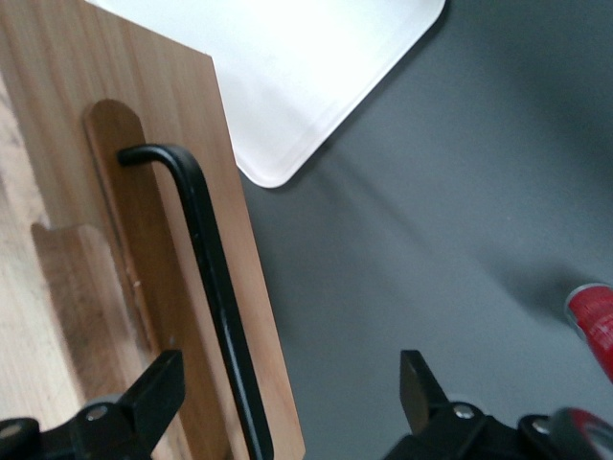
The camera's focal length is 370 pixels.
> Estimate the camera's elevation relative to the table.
38.5 cm
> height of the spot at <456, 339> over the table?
0.0 cm
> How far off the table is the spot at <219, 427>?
25.2 cm
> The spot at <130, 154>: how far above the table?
26.3 cm
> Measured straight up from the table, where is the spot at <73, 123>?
27.7 cm
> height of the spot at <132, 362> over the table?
28.1 cm
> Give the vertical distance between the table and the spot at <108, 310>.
28.4 cm
